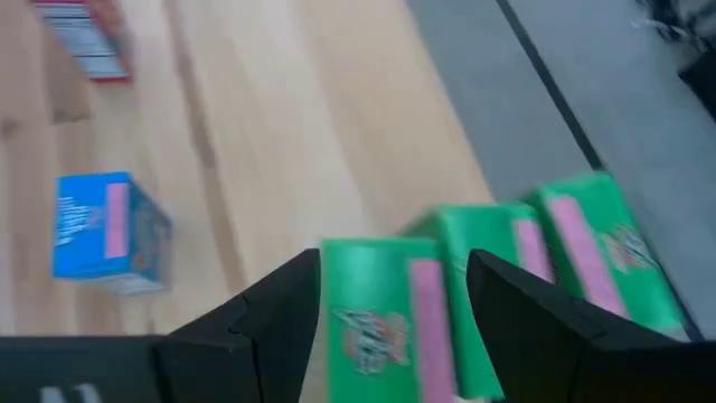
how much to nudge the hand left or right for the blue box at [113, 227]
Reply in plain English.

18.2 cm to the left, roughly.

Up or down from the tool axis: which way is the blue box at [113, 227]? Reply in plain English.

Move down.

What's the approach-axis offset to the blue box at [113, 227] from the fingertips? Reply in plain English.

About 12.9 cm, forward only.

